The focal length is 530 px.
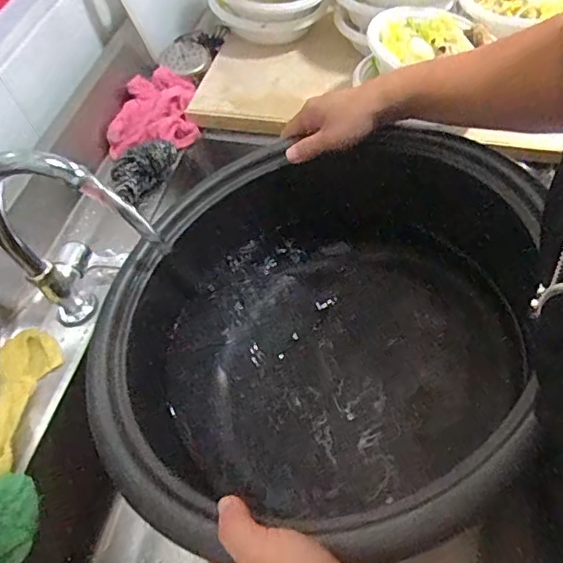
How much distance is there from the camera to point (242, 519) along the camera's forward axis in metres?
0.296

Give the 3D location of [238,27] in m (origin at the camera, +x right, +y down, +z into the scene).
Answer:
(-0.050, -0.316, 0.666)

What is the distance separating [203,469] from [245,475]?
0.125 feet

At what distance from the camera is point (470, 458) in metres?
0.297

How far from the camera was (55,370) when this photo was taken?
0.511m

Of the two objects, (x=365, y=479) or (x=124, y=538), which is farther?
(x=124, y=538)

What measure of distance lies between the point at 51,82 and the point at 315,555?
66.3 centimetres

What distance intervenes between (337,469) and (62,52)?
2.006ft

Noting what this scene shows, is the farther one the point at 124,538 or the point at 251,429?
the point at 124,538

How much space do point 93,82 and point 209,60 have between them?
0.144m

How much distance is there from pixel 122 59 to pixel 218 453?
507 millimetres

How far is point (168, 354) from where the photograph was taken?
51.0 centimetres

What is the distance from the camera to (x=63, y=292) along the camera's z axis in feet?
1.698

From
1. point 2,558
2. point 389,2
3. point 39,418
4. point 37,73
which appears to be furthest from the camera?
point 37,73

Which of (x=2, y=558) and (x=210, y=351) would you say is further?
(x=210, y=351)

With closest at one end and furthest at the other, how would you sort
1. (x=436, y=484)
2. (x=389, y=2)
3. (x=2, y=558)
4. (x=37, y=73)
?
(x=436, y=484)
(x=2, y=558)
(x=389, y=2)
(x=37, y=73)

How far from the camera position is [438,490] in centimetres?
29.0

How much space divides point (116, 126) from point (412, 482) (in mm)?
514

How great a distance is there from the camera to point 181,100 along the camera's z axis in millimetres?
662

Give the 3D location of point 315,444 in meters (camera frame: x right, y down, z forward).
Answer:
(0.034, 0.153, 0.496)

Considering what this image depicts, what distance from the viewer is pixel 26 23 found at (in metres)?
0.611

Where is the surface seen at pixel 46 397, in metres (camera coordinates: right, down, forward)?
(-0.206, 0.103, 0.499)

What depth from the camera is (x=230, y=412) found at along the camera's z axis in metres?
0.505
